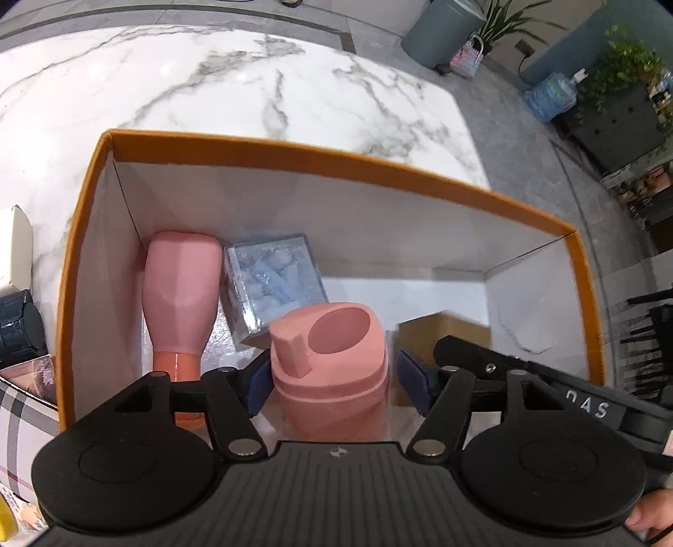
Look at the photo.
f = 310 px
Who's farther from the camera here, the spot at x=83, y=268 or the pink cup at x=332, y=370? the pink cup at x=332, y=370
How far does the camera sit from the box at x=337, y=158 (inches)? roughly 4.5 in
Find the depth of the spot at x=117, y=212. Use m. roughly 0.105 m
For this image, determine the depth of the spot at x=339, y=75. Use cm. roughly 30.8 cm
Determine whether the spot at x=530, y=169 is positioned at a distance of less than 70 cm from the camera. no
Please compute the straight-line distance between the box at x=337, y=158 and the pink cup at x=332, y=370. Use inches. roughly 3.1 in
